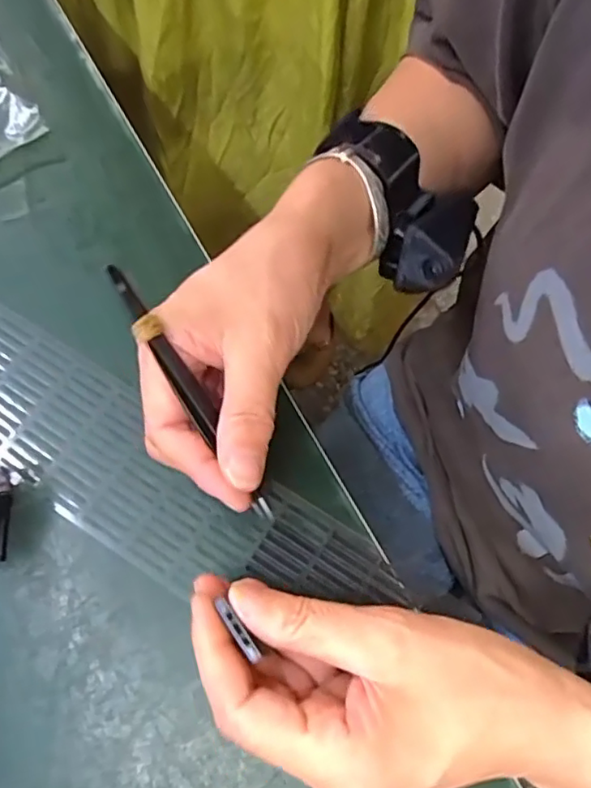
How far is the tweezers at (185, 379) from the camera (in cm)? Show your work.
Edge pixels: (108, 267), (270, 514)
Physical span across the line of sight ~ 11.9 cm
Span in pixels = sqrt((270 - 108)**2 + (514 - 267)**2) = 295 px
Focal length ~ 590 px
Distance from the camera = focal length * physical span / span in pixels = 590 * 11.9 / 295 = 23.8 cm
